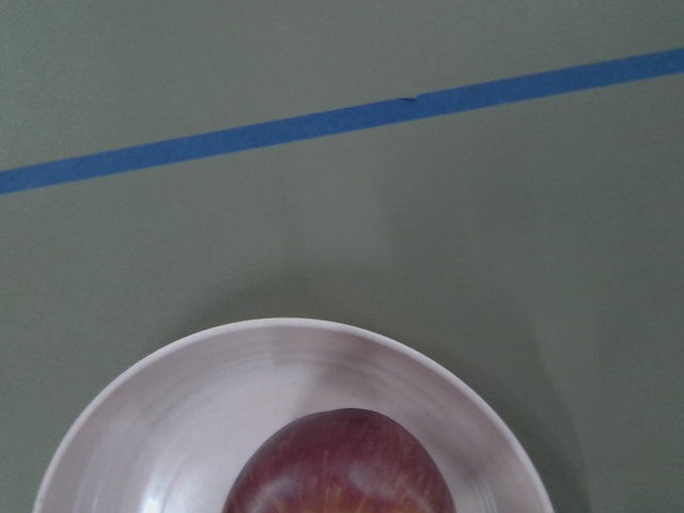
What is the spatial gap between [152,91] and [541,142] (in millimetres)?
165

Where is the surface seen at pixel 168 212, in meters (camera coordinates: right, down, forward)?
(-0.074, -0.020, 0.211)

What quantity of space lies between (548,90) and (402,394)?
138 mm

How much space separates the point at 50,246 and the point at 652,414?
263 millimetres

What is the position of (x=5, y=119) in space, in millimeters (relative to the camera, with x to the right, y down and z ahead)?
(-146, -60, 214)

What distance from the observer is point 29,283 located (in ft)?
0.703

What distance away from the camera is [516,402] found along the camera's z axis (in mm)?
204

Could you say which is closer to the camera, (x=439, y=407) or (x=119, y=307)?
(x=439, y=407)

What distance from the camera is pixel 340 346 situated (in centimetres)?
18.9

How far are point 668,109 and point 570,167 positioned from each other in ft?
0.153

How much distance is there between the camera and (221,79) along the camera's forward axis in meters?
0.210

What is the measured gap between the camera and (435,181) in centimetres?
20.7

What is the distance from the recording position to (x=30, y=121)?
0.700 ft

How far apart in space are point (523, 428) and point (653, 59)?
0.529 ft

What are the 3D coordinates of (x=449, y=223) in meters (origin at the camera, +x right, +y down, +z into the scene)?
(0.045, -0.014, 0.206)

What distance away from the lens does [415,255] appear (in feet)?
0.678

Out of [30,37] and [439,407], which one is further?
[30,37]

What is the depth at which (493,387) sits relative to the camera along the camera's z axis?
20.5 centimetres

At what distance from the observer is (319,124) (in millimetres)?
209

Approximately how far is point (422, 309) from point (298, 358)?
0.180 feet
